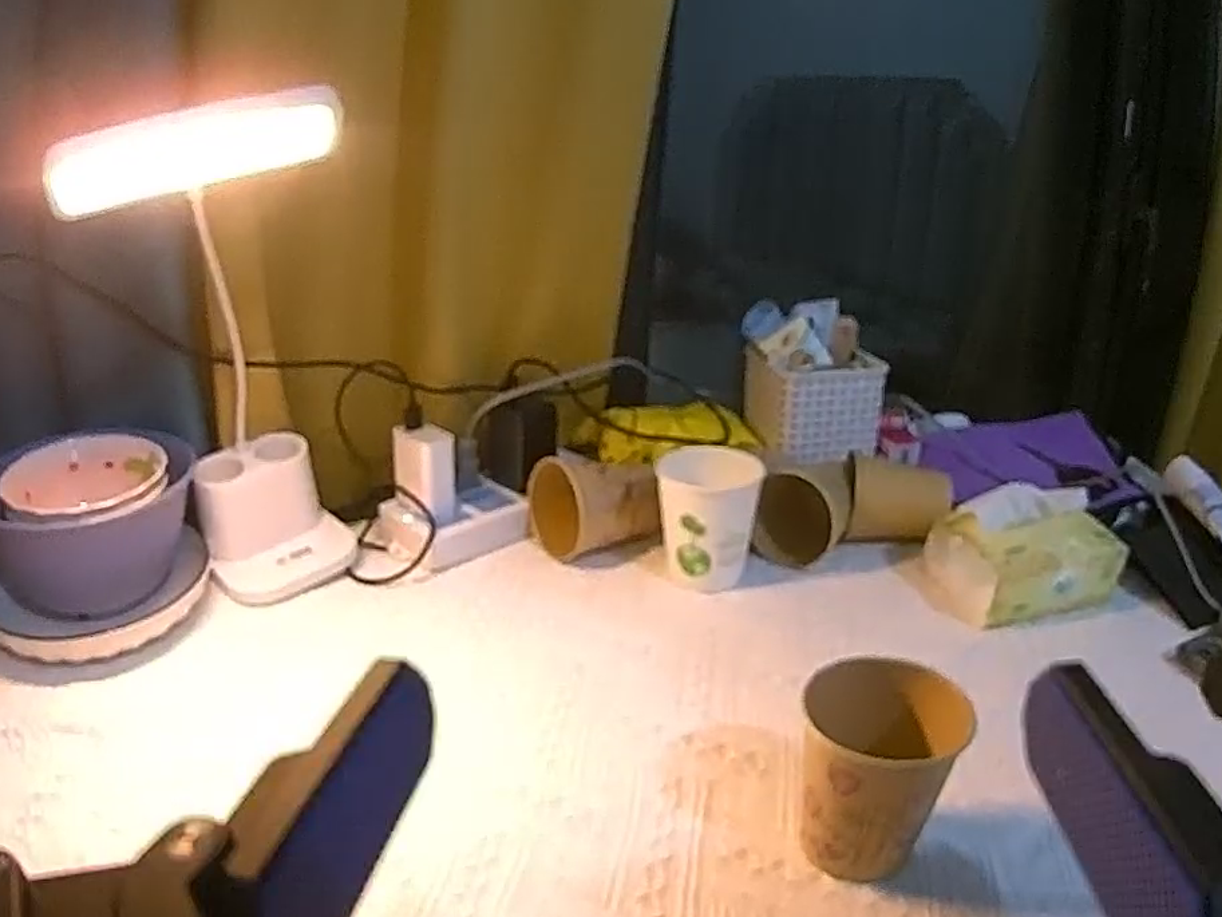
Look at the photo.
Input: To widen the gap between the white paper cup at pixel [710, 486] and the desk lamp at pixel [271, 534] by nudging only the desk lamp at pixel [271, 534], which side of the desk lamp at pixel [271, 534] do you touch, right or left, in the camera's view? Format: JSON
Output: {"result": "right"}
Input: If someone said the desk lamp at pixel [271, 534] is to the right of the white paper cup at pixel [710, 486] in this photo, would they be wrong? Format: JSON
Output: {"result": "yes"}
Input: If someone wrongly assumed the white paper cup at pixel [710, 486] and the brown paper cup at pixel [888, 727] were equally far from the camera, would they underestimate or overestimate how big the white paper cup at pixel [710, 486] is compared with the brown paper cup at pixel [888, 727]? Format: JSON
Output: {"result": "underestimate"}
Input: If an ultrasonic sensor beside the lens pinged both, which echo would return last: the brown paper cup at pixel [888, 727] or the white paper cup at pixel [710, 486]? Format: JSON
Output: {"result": "the white paper cup"}
